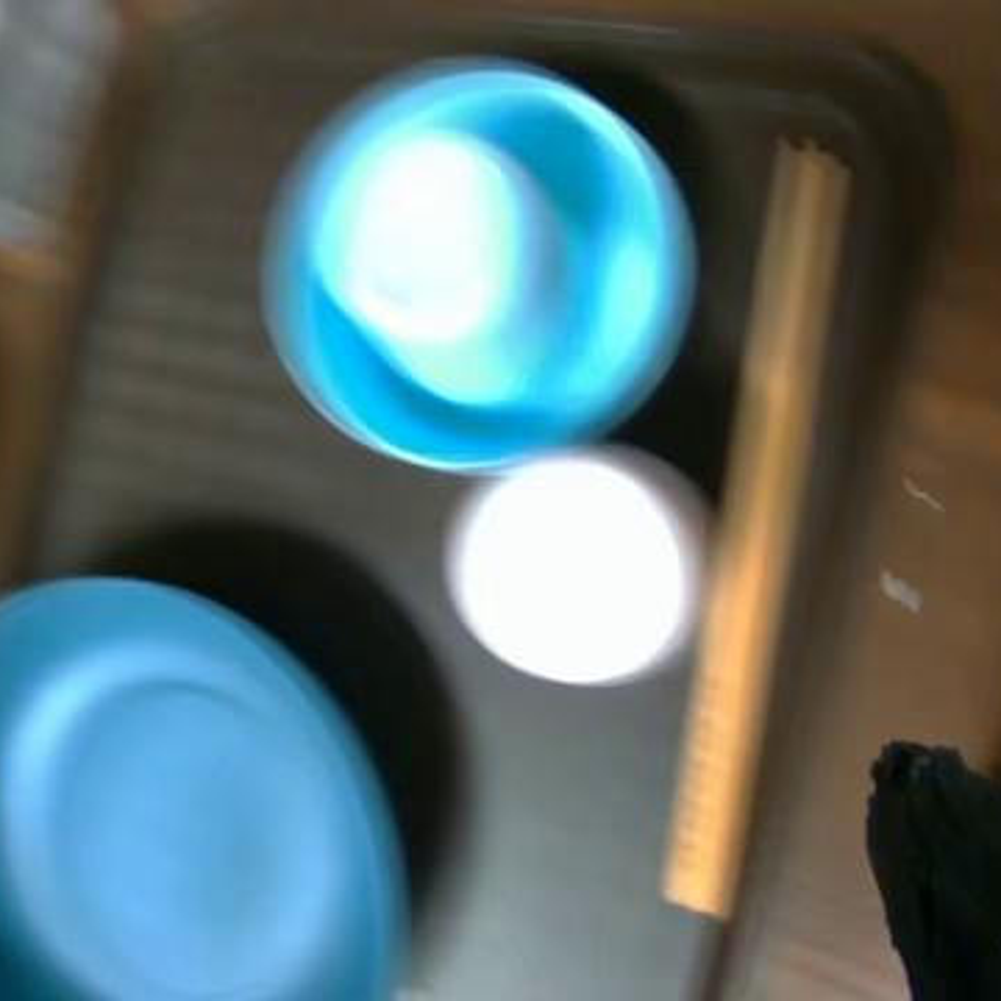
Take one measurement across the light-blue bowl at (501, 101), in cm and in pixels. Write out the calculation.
Real size ≈ 12.1 cm
Edges: (329, 418), (624, 123)
Size in pixels = √((624 − 329)² + (418 − 123)²) = 417 px
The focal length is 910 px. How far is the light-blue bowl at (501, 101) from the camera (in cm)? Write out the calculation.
Distance = focal length × real size ÷ size in pixels = 910 × 12.1 ÷ 417 = 26.4 cm
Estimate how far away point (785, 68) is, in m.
0.283
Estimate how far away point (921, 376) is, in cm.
27.1
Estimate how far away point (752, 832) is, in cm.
27.8
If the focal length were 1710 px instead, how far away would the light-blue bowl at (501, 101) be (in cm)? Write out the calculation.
Distance = focal length × real size ÷ size in pixels = 1710 × 12.1 ÷ 417 = 49.6 cm
